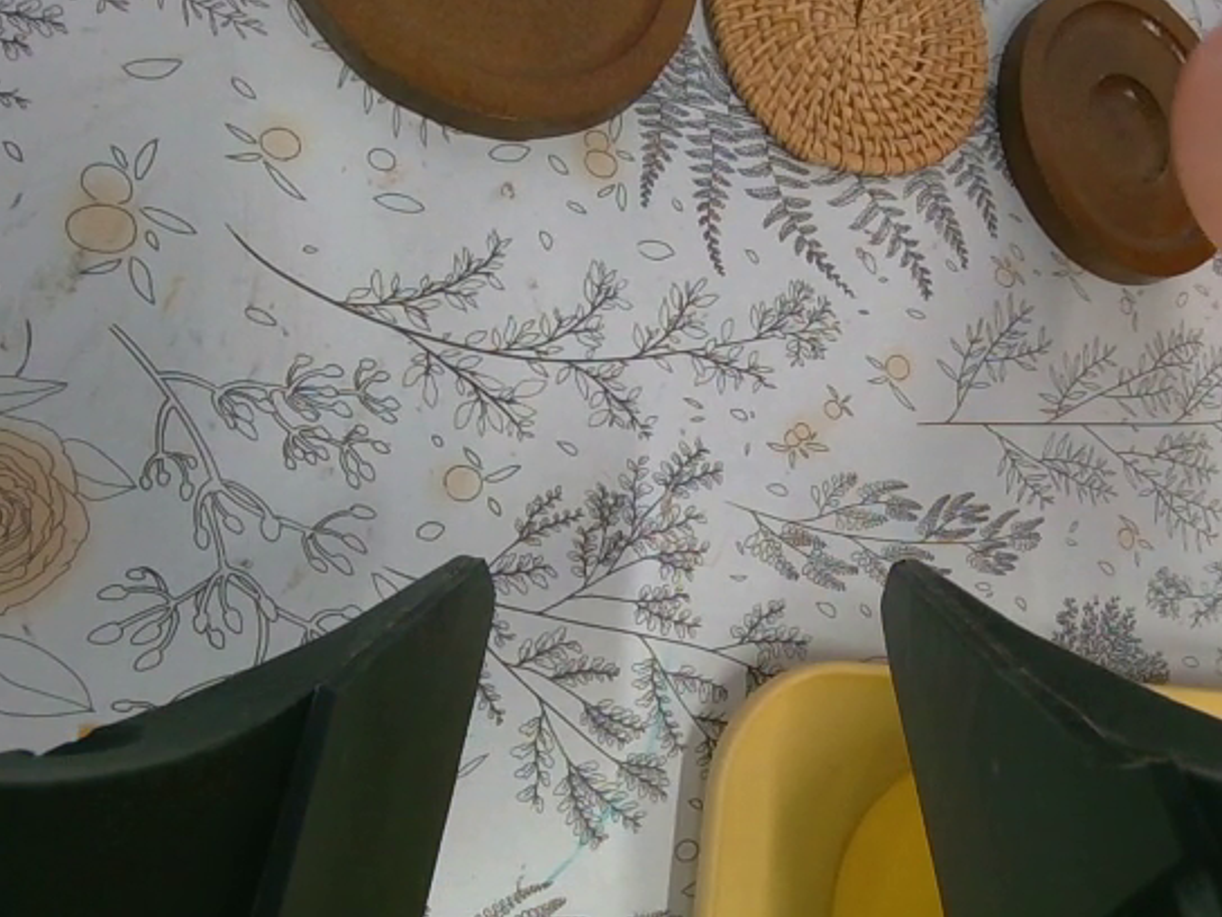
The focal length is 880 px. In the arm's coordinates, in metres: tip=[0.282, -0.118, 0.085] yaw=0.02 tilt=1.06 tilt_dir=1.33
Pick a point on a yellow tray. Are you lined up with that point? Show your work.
Yellow tray: pixel (758, 821)
Going straight down, the gripper lands at: (563, 580)
Gap right in the picture ≈ 0.053 m
Gap up in the picture ≈ -0.063 m
Picture right, in the arm's axes = (cos(yaw), sin(yaw)) = (cos(0.02), sin(0.02)) = (1.000, 0.020)
Picture up, in the arm's axes = (-sin(yaw), cos(yaw)) = (-0.020, 1.000)
Move = gap right * picture right + gap up * picture up = 0.053 * (1.000, 0.020) + (-0.063) * (-0.020, 1.000) = (0.054, -0.062) m
New position = tip + move = (0.282, -0.118) + (0.054, -0.062) = (0.336, -0.180) m
Distance to move = sqrt(0.054^2 + (-0.062)^2) = 0.082 m
Lined up (within 0.02 m)? 0.082 >= 0.02, so no
